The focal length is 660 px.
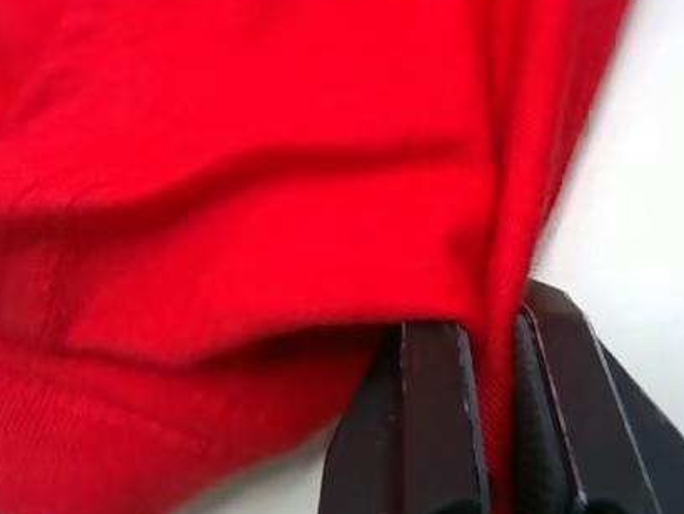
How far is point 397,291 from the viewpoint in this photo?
77mm

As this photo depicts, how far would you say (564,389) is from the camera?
0.214 ft

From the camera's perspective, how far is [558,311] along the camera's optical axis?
7.3 centimetres

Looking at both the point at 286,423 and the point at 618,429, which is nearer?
the point at 618,429

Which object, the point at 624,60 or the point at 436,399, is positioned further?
the point at 624,60

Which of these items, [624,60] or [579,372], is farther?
[624,60]

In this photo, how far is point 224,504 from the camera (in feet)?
0.321

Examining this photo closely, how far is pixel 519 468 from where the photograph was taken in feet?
0.229

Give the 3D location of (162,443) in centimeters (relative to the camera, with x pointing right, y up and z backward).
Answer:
(-2.3, -2.4, -8.8)

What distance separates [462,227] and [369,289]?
1.5 centimetres

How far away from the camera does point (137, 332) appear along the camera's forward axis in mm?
90

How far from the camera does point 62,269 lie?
0.094m

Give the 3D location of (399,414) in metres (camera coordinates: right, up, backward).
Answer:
(0.006, -0.016, -0.066)

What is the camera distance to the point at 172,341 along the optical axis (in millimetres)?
87

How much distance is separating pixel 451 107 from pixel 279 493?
61 mm

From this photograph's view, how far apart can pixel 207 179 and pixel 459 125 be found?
0.120 ft

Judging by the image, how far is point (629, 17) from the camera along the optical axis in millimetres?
100

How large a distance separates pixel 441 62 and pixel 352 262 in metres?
0.039

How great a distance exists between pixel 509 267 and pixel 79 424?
0.060 m

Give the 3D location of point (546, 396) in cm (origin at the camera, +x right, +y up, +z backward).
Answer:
(2.1, -1.4, -6.6)

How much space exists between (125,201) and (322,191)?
1.05 inches
